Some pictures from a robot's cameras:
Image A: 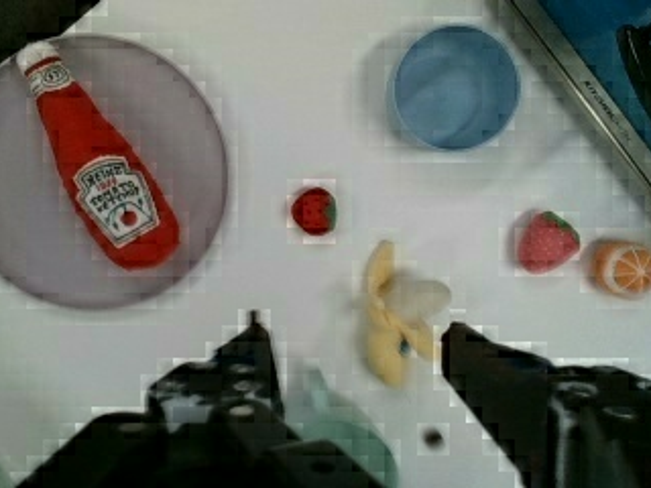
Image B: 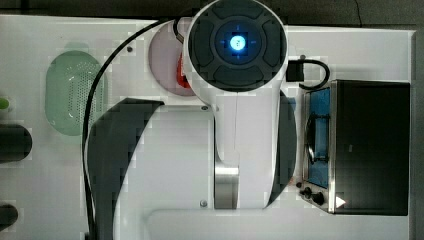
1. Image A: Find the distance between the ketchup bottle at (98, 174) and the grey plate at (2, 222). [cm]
Approx. 11.6 cm.
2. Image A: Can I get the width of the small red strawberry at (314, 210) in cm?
Approx. 4.0 cm.
